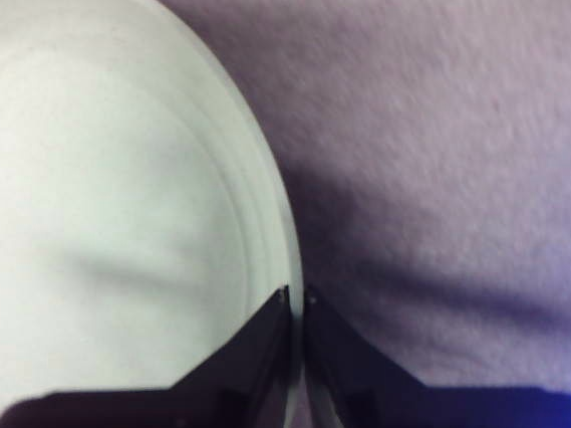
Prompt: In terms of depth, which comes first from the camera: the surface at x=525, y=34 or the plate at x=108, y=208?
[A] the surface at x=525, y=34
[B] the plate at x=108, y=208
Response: A

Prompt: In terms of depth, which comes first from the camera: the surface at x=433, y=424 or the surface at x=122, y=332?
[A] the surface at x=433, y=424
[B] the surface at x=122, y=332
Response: A

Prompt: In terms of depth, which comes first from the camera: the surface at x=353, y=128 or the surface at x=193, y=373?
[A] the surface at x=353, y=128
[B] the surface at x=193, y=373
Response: B

